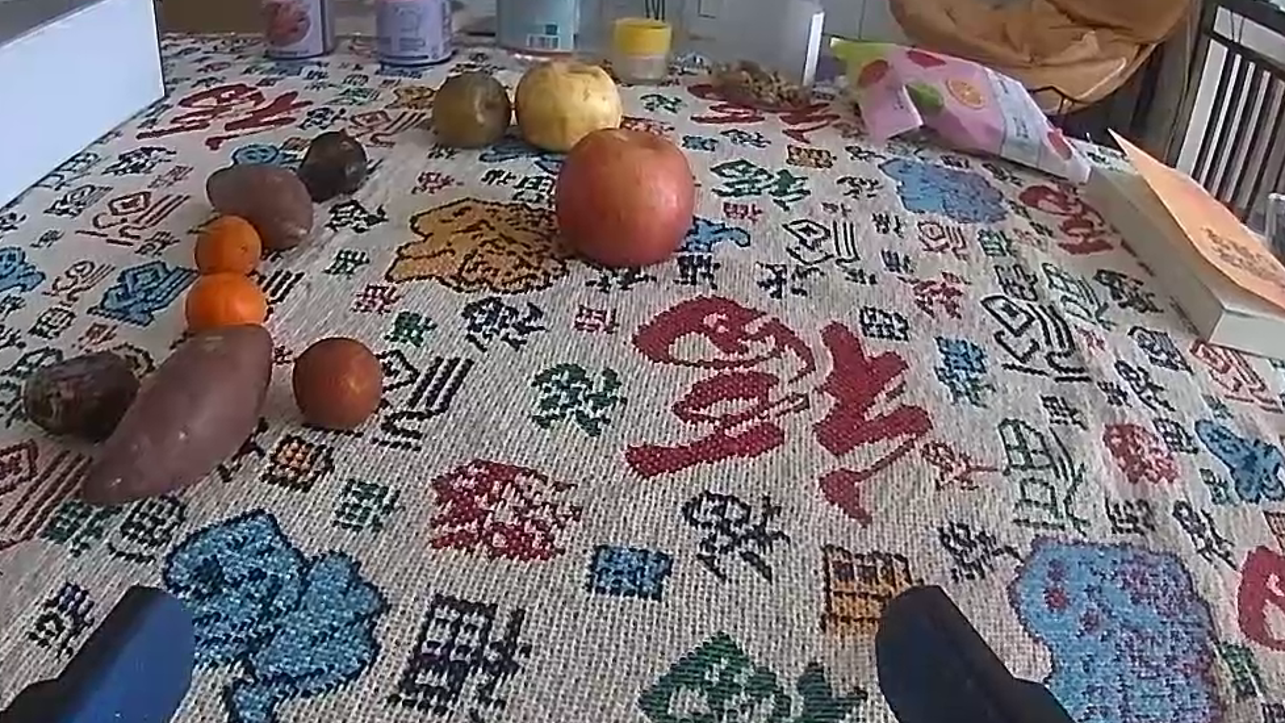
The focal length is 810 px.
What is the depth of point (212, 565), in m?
0.22
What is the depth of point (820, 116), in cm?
56.4
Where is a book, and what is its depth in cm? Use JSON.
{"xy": [1222, 276], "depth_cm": 33.9}
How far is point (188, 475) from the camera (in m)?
0.23
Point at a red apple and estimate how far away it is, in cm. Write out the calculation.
Position in the image: (623, 192)
Opposite edges: (556, 197), (694, 197)
Apparent size = 694 - 556 = 138 px
Physical size ≈ 6.2 cm
Depth = focal length * physical size / apparent size = 810 * 6.2 / 138 = 36.4 cm
